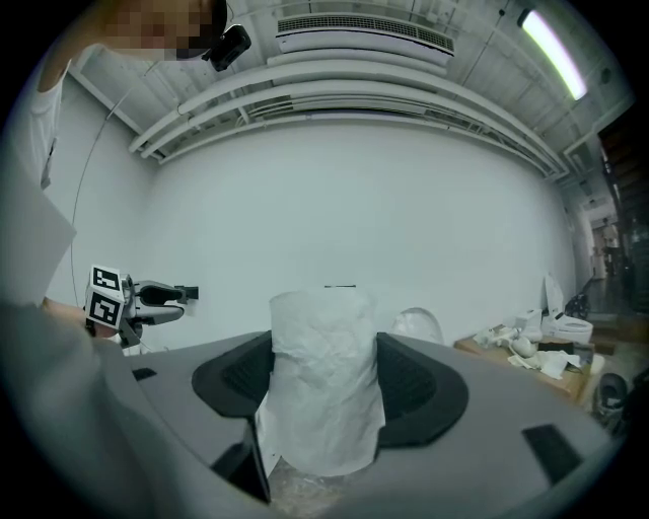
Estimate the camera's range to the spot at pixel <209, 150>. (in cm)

114.4

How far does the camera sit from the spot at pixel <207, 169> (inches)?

43.5

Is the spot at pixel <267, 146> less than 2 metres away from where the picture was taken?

yes

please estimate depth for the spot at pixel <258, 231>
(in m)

0.986

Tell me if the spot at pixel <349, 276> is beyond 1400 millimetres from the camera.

no

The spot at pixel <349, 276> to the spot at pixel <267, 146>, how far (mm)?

1265

